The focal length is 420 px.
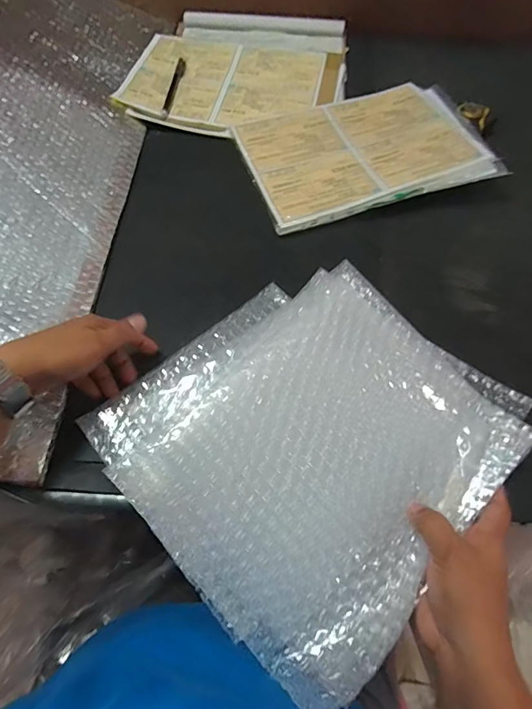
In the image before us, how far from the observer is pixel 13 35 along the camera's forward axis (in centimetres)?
59.2

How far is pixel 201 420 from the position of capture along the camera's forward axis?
32.5 cm

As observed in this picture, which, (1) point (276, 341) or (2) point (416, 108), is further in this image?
(2) point (416, 108)

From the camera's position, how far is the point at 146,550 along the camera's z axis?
0.491m

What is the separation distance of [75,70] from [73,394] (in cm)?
50.5

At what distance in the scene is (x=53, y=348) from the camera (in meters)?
0.336

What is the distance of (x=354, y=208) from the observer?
525mm

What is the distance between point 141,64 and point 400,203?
47.9cm

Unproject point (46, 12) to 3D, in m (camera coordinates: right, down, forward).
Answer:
(-0.339, -0.527, 0.644)

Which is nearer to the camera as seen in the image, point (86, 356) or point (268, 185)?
point (86, 356)

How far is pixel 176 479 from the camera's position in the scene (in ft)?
1.017

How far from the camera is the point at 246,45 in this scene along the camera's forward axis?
2.283 ft

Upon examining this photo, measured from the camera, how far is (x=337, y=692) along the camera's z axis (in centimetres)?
26.9

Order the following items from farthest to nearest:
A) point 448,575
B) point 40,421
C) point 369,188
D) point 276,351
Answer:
point 369,188 > point 40,421 > point 276,351 > point 448,575

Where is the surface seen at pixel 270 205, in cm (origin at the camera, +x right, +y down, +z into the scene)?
(0.5, -19.0, 53.4)

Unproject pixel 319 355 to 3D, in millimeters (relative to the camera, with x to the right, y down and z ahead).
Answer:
(45, 1, 347)

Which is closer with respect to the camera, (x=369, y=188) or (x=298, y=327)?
(x=298, y=327)

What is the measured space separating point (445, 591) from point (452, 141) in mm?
544

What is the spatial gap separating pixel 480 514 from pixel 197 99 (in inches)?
26.04

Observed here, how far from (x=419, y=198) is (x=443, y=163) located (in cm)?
7.3

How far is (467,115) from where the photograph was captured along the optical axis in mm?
591

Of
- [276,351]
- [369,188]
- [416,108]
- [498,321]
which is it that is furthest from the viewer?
[416,108]

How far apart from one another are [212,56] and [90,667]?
0.813m
